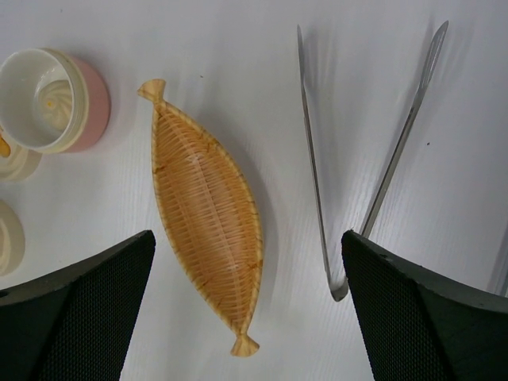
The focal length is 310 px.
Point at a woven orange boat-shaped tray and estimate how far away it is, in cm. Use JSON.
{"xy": [205, 202], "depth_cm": 35.3}
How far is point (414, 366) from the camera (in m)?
0.083
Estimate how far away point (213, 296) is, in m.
0.335
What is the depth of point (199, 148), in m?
0.339
